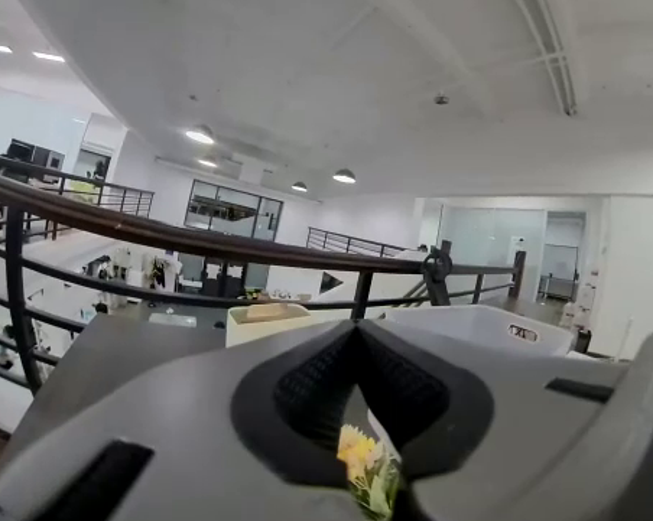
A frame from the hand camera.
(1) How far is the spot at pixel 266,91 located from the spot at pixel 541,142 (meters)? Answer in JSON.
Solution: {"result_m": 4.83}
(2) the spot at pixel 541,142 vs the spot at pixel 273,121, which is further away
Answer in JSON.
Solution: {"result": "spot at pixel 273,121"}
(3) distance the spot at pixel 273,121 and the spot at pixel 176,71
Answer in meters. Answer in JSON.
Solution: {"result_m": 2.06}
